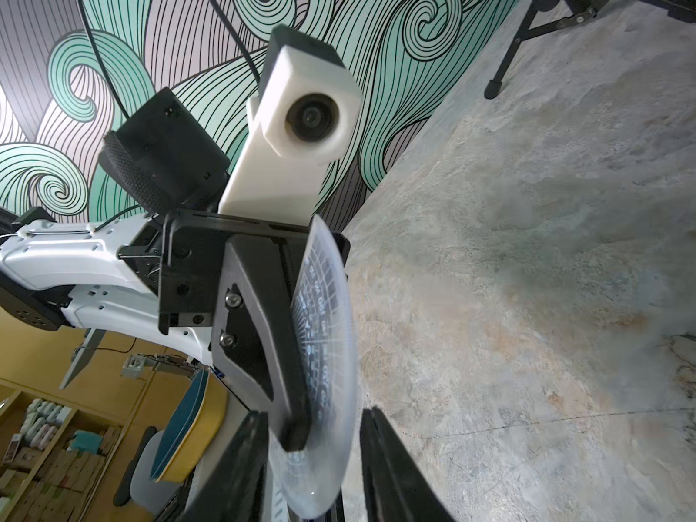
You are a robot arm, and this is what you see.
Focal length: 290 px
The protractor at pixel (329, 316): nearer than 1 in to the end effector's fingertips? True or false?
false
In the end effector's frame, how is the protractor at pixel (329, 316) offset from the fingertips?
right: 0.2 in, up: 1.3 in, forward: 0.3 in
